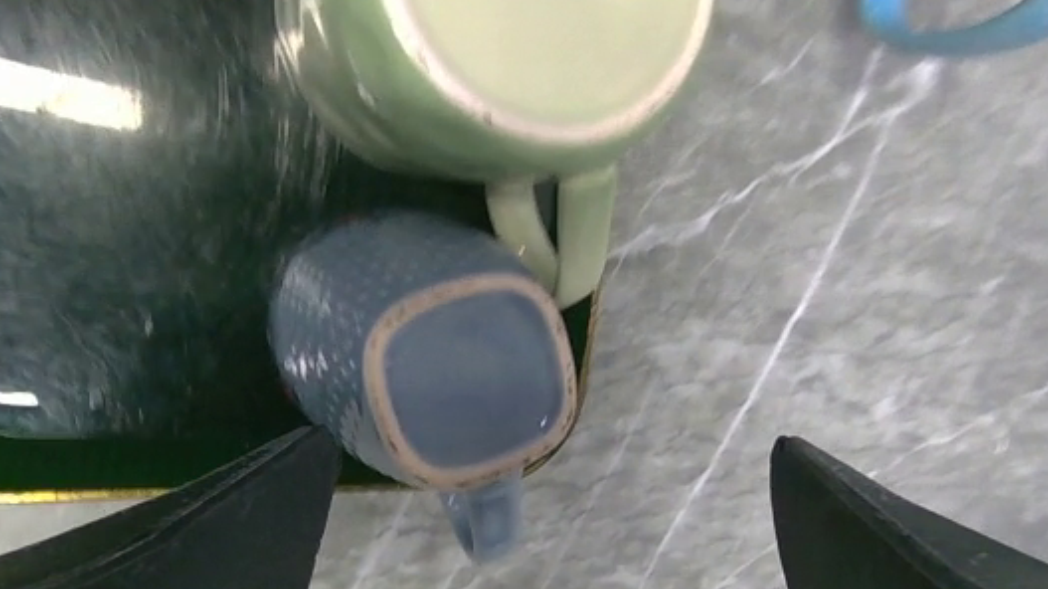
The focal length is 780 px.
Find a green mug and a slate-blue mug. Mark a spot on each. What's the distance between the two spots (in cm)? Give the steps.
Green mug: at (488, 28), depth ≈ 14.4 cm
Slate-blue mug: at (420, 343), depth ≈ 15.1 cm
Gap across the image ≈ 6.0 cm
Depth gap = 15.1 - 14.4 = 0.7 cm
Straight-line distance = √(gap across the image² + depth gap²) = √(6.0² + 0.7²) = 6.0 cm
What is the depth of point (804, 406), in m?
0.321
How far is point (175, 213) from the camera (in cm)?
20.7
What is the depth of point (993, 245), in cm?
34.8
